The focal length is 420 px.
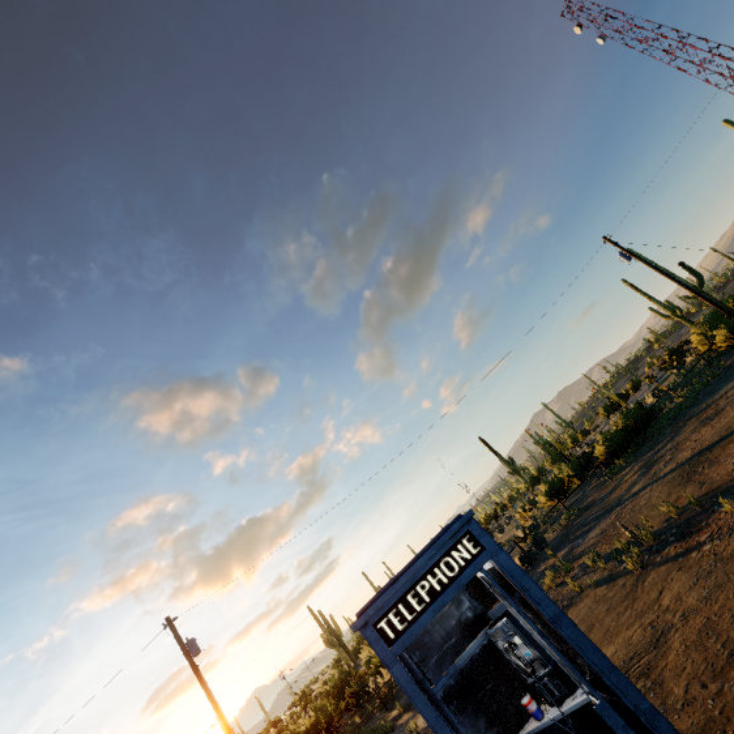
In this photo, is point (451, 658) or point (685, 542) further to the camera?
point (685, 542)

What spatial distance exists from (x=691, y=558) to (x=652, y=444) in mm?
12220

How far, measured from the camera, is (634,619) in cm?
619

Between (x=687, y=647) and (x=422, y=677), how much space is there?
3881 millimetres

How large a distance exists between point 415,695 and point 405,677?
10 cm

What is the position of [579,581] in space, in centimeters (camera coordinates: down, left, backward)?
(530, -523, -980)

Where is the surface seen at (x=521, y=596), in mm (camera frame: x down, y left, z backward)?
(1449, -981, -2521)

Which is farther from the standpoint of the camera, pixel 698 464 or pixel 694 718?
pixel 698 464

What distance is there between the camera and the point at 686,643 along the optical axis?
4721mm

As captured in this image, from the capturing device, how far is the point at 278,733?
117 feet

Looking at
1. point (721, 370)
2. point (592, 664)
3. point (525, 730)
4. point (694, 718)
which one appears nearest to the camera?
point (592, 664)

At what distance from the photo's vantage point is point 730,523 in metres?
6.21

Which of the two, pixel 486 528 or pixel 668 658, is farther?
pixel 486 528

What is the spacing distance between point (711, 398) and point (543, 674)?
16.5m

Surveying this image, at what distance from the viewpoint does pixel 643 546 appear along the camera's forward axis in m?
8.35

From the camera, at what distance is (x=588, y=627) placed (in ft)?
23.8

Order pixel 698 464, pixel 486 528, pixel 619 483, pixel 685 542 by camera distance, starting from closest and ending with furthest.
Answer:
pixel 685 542, pixel 698 464, pixel 619 483, pixel 486 528

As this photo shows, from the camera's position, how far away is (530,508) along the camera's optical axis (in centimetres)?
2946

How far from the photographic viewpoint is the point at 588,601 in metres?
8.27

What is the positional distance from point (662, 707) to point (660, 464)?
10.6 meters

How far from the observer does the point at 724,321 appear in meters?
19.8

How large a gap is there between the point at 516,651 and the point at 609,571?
7731 mm

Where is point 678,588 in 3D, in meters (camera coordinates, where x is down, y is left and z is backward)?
(3.31, -4.65, -5.89)
